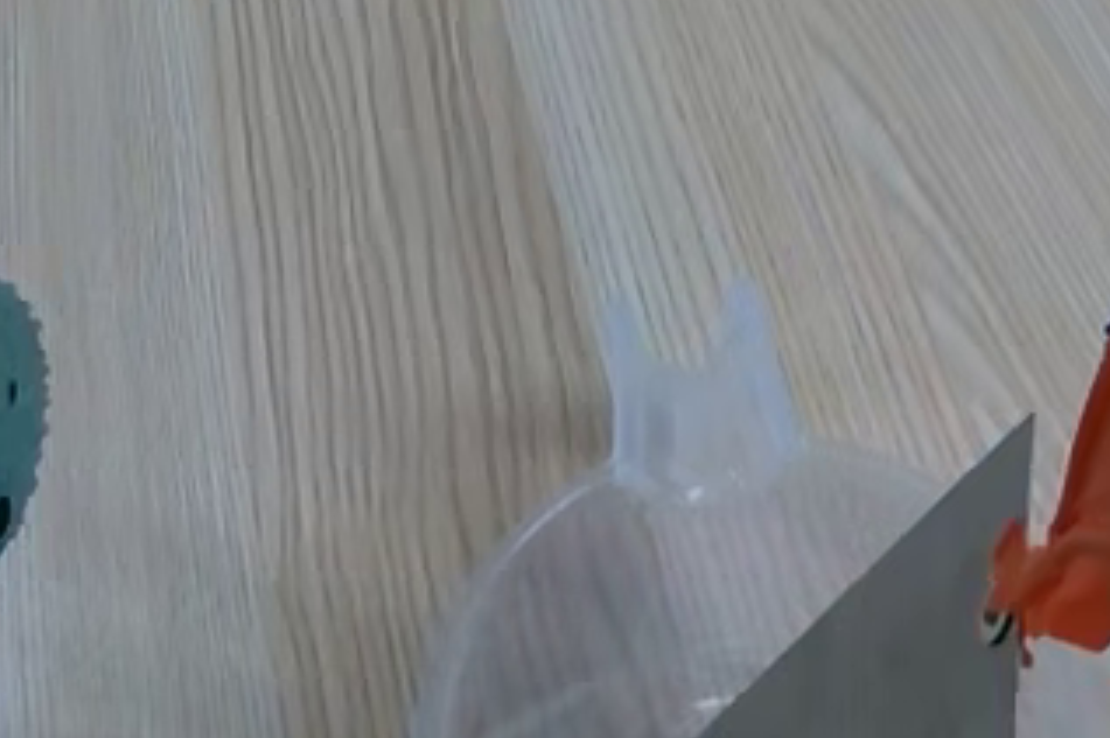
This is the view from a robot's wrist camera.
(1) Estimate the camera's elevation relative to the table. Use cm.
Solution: 27.5 centimetres
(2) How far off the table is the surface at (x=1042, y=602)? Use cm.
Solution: 16.7 centimetres
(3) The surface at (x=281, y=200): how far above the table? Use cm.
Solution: 0.0 centimetres
